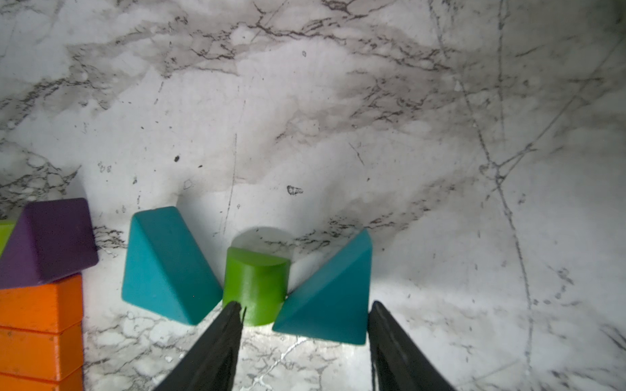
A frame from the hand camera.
In this image, the depth of the spot at pixel (155,26) is roughly 0.130 m.
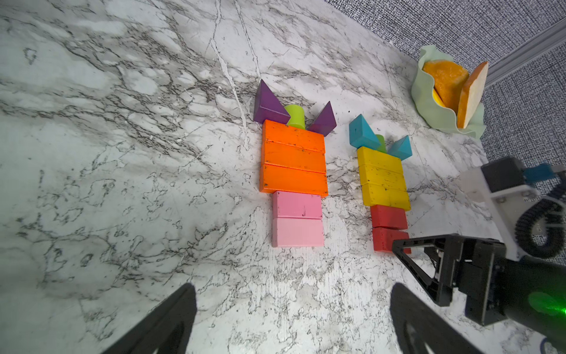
In this image, the depth of the spot at pixel (481,332) is roughly 0.328 m.
